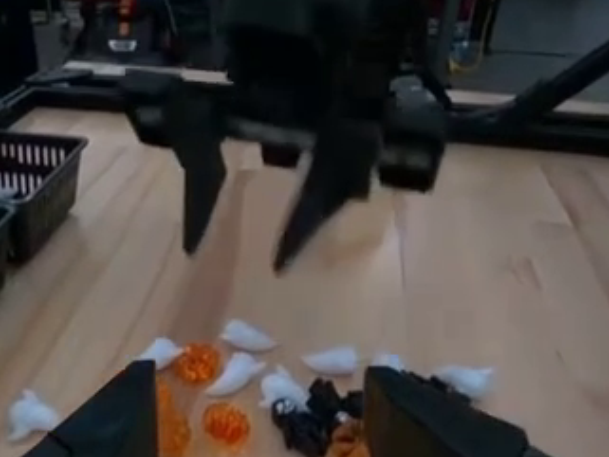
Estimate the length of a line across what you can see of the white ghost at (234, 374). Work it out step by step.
Actual size ≈ 2.9 cm
Endpoints: (214, 395), (252, 357)
Size in the image = sqrt((252 - 214)^2 + (395 - 357)^2) = 54 px
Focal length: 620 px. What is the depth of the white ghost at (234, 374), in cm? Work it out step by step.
Distance = focal length * actual size / size in the image = 620 * 2.9 / 54 = 33.3 cm
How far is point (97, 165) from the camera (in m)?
0.543
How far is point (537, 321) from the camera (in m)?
0.370
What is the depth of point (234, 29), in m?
0.301
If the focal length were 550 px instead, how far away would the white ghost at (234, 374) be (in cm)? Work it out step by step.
Distance = focal length * actual size / size in the image = 550 * 2.9 / 54 = 29.5 cm
